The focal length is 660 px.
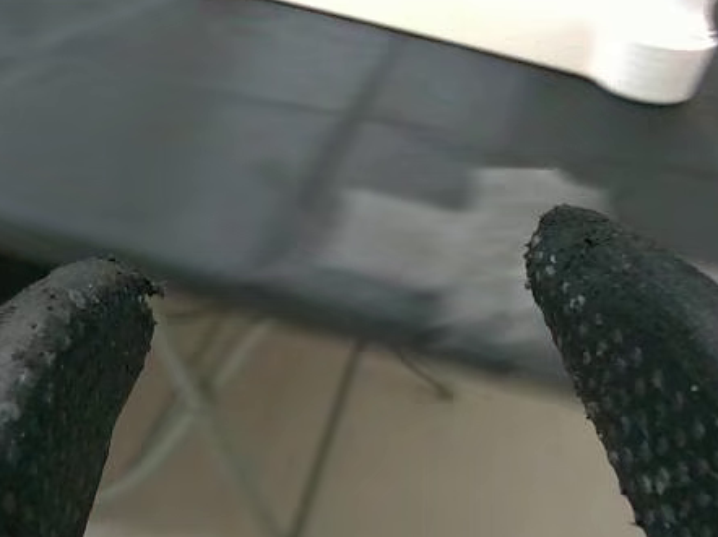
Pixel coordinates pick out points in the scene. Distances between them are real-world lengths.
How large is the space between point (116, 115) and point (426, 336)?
0.191 metres

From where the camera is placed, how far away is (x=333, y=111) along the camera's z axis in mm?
341

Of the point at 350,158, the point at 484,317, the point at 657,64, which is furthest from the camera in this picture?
the point at 657,64

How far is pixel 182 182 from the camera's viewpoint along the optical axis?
26.7 cm

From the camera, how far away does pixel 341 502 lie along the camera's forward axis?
853 millimetres

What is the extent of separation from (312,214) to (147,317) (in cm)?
16.5

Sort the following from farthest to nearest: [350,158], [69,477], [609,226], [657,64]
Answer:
[657,64] > [350,158] > [609,226] > [69,477]

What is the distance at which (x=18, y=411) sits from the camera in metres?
0.062

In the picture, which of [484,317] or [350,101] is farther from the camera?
[350,101]

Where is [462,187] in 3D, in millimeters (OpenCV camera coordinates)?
(45, -36, 294)

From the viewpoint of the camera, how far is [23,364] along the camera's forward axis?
0.065 m

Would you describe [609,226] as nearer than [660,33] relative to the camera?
Yes

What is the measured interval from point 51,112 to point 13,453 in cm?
28.3

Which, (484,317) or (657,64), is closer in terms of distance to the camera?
(484,317)

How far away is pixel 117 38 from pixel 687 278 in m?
0.388

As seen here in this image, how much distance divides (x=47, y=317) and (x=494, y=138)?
0.971 feet

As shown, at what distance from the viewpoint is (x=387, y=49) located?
42.7 centimetres

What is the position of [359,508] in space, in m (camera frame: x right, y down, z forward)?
(0.000, 0.298, 0.850)

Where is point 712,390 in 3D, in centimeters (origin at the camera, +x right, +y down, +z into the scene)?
(3.4, 1.2, 6.7)

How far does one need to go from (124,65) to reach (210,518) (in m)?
0.634

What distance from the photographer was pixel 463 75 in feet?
1.329

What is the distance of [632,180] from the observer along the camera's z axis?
32.0 centimetres

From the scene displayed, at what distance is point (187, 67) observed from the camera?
36.6 centimetres
